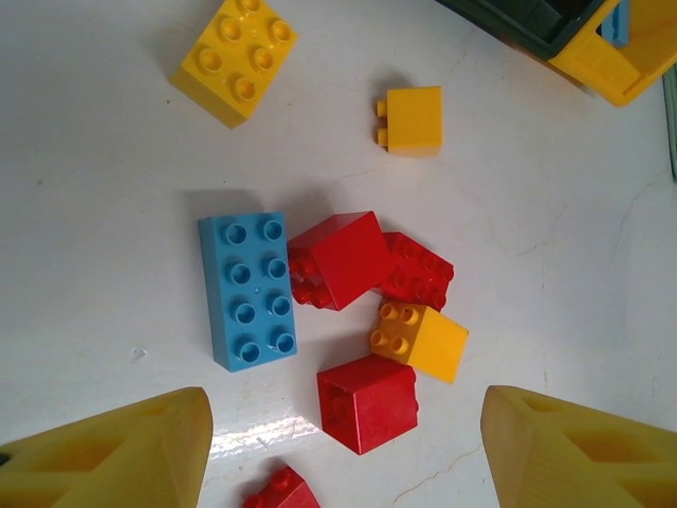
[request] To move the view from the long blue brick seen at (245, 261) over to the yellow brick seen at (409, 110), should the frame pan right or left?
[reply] right
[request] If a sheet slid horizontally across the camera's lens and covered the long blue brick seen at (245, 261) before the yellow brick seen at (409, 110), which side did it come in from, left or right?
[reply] left
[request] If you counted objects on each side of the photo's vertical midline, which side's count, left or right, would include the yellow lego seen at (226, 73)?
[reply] left
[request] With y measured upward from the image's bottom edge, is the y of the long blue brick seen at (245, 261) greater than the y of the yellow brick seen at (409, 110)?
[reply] no
